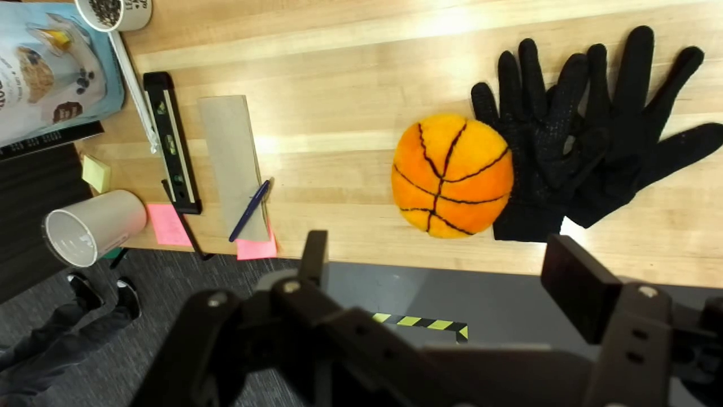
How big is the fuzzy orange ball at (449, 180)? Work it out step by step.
Real size ≈ 12.6 cm
Endpoints: (434, 235), (468, 119)
Size in the image = √((468 − 434)² + (235 − 119)²) = 121 px
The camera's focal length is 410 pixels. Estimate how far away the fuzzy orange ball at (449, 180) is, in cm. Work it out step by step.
Distance = focal length × real size ÷ size in the image = 410 × 12.6 ÷ 121 = 42.7 cm
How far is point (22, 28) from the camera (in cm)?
49.6
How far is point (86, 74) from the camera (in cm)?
54.9
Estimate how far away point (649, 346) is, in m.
0.087
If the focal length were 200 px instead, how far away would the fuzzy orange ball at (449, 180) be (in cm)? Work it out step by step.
Distance = focal length × real size ÷ size in the image = 200 × 12.6 ÷ 121 = 20.8 cm
